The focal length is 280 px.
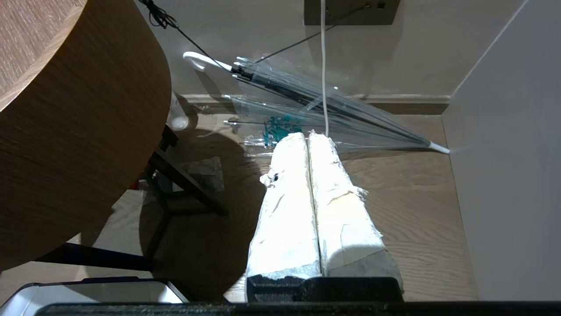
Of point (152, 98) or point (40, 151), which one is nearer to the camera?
point (40, 151)

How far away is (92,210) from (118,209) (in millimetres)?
565

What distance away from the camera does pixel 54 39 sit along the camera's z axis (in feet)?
0.665

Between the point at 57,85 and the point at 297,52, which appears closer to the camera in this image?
the point at 57,85

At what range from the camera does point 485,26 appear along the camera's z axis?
0.548 m

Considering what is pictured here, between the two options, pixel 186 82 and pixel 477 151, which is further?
pixel 186 82

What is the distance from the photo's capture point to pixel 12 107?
18.6 cm

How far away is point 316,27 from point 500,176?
47.9 centimetres

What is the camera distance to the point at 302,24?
57.2cm

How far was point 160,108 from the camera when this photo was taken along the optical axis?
338 mm

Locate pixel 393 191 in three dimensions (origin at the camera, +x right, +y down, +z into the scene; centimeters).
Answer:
(29.8, 8.2, 74.7)

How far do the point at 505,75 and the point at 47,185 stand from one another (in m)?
0.733

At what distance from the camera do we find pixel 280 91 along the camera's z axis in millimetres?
687

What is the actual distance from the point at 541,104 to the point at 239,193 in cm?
67.1

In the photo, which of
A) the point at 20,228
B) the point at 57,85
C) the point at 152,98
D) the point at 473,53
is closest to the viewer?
the point at 57,85

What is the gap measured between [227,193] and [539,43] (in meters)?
0.734

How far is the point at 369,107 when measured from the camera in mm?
729

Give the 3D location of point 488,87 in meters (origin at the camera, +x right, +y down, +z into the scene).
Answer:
(0.445, -0.158, 0.599)

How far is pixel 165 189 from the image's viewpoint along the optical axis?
783 mm

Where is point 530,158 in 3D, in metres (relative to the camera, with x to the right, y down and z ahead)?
(0.432, -0.003, 0.482)

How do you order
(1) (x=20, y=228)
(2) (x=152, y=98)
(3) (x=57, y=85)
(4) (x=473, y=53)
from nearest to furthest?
(3) (x=57, y=85) < (1) (x=20, y=228) < (2) (x=152, y=98) < (4) (x=473, y=53)

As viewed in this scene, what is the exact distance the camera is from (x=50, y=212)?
258 millimetres

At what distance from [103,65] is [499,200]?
69.7cm
